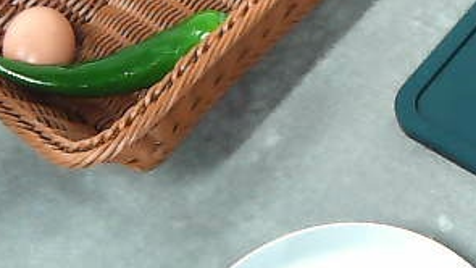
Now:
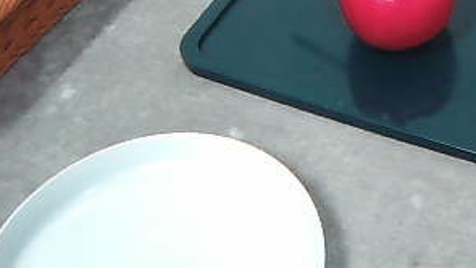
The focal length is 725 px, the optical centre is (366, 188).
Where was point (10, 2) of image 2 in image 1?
[223, 45]
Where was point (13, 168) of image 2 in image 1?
[209, 224]
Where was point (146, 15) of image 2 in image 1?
[362, 50]
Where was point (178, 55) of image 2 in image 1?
[392, 109]
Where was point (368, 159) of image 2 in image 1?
out of view
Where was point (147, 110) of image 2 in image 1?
[351, 175]
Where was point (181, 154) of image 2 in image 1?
[381, 248]
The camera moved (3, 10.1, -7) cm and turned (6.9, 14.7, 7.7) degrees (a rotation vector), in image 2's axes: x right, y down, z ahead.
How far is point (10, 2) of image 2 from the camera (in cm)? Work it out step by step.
In image 1: (223, 45)
Lens distortion: small
Without the rotation = (223, 45) rotated by (-6.9, -14.7, -7.7) degrees = (5, 160)
Parallax in y = 160 − 2 = 158 px
Pixels from centre = 160 − 188 = -28 px
Depth = (focal length × move down − pixels from centre × move ahead) / parallax = (725 × 10.1 − (-28) × (-7)) / 158 = (7322.5 − 196) / 158 = 7126.5 / 158 = 45.1 cm
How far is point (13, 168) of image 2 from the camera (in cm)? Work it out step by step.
In image 1: (209, 224)
Lens distortion: small
Without the rotation = (209, 224) rotated by (-6.9, -14.7, -7.7) degrees = (7, 357)
Parallax in y = 357 − 168 = 189 px
Pixels from centre = 357 − 188 = 169 px
Depth = (focal length × move down − pixels from centre × move ahead) / parallax = (725 × 10.1 − 169 × (-7)) / 189 = (7322.5 − (-1183)) / 189 = 8505.5 / 189 = 45.0 cm
